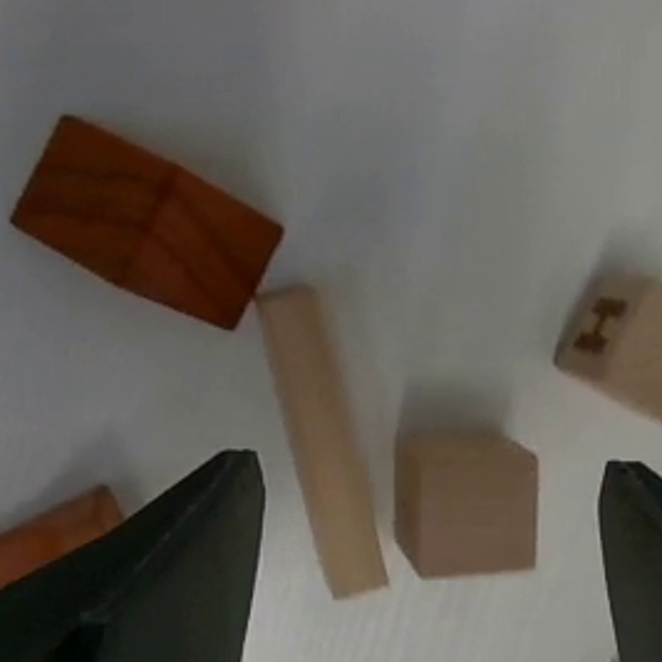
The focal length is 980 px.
If this photo were mirrored side-to-side, on which side of centre would the tan block at pixel (x=462, y=484) be: right or left? Answer: left
If the red-brown block at pixel (x=115, y=207) is towed to the left on screen, is it being pulled toward the tan block at pixel (x=462, y=484)? Answer: no
